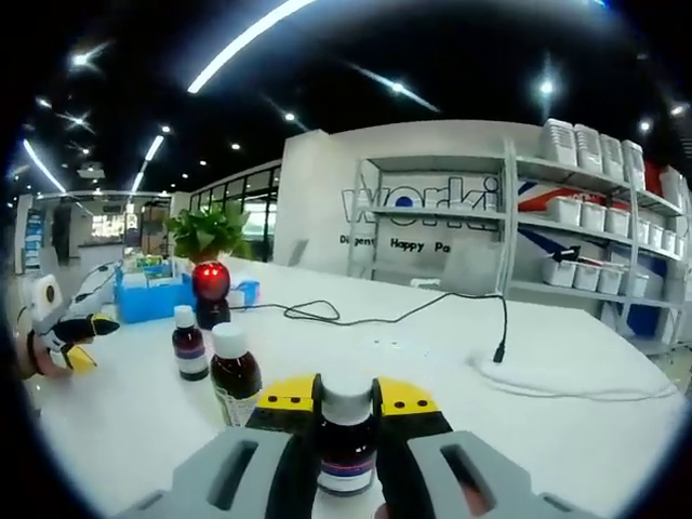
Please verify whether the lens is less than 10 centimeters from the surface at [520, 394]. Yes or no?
No
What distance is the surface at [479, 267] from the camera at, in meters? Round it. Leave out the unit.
1.60
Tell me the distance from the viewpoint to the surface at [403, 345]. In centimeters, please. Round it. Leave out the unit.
42
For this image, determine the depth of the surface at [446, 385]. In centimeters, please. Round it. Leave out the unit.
28
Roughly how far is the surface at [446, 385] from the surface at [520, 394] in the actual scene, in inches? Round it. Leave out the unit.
5
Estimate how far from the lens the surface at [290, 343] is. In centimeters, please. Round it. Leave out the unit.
40
